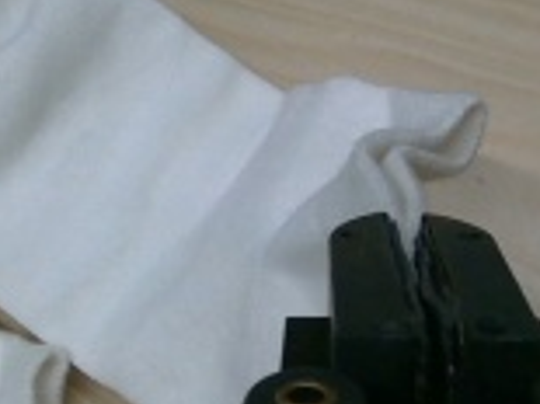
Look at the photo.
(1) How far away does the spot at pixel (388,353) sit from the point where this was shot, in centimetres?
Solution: 7.7 cm
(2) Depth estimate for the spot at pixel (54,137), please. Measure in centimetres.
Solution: 19.6 cm
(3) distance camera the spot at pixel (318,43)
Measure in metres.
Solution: 0.210 m
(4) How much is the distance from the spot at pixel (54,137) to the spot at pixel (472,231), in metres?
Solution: 0.127 m
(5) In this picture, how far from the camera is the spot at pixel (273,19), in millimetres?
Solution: 221 mm
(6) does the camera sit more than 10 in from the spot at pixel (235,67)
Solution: no
